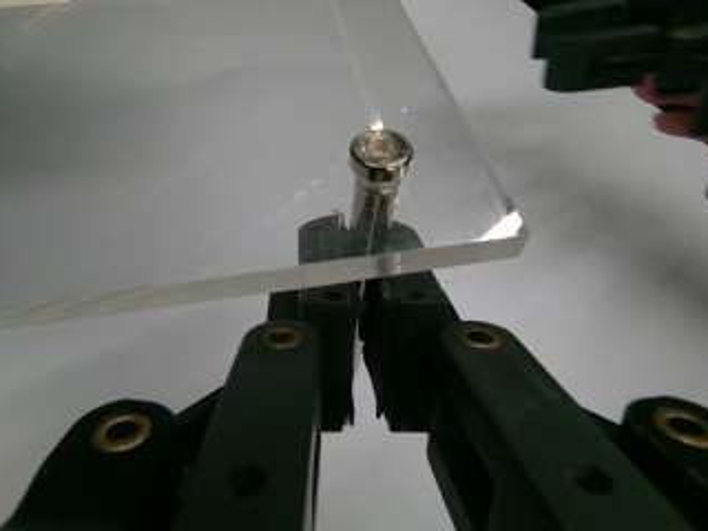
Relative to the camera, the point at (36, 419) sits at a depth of 127 mm.
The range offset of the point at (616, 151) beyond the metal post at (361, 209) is 293 mm.
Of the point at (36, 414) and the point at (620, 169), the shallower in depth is the point at (36, 414).
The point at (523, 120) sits 355 mm from the camera.
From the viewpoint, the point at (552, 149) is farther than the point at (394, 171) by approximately 257 mm.
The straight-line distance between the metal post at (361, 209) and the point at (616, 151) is 364 mm.
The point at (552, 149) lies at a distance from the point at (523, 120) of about 30 mm.
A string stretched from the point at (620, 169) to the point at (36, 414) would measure 390 mm.
